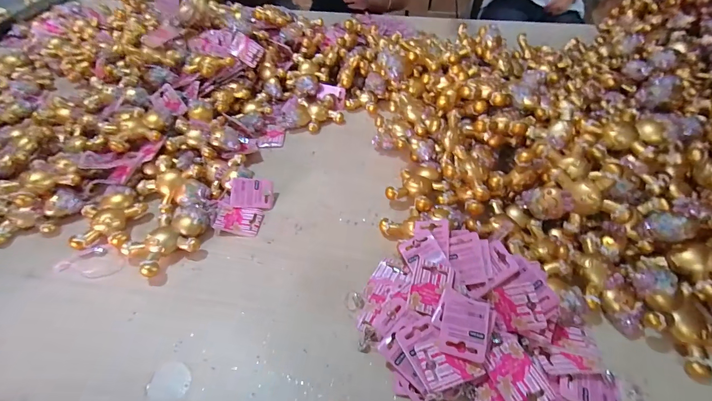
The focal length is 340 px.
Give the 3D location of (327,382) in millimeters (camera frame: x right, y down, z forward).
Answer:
(-30, 191, 358)

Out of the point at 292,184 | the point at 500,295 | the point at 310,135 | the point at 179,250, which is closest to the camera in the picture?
the point at 500,295

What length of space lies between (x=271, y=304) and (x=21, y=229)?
1.295 feet

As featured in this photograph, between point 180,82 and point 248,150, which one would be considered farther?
point 180,82

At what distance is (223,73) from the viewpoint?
0.706m

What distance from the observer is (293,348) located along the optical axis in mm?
386

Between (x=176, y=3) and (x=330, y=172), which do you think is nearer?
(x=330, y=172)

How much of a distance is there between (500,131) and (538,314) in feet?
0.962

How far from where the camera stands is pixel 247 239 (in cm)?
49.1

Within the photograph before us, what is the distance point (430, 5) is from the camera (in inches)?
92.20

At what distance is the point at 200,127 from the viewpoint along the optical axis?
593 mm

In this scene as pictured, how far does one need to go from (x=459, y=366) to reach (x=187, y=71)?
707 mm

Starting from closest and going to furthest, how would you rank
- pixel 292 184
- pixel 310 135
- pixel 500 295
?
1. pixel 500 295
2. pixel 292 184
3. pixel 310 135

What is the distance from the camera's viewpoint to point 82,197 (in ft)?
1.711

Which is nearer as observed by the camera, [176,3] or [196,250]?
[196,250]

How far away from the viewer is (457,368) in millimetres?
339

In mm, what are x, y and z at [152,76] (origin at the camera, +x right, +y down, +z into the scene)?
(-407, -249, 682)

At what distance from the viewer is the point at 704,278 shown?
389mm

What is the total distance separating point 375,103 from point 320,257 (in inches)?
15.60

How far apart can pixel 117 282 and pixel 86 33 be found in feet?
2.570

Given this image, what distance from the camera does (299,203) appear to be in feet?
1.758

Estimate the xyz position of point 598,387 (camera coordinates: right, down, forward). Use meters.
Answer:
(0.251, 0.194, 0.352)

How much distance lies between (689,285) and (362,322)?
1.263 feet
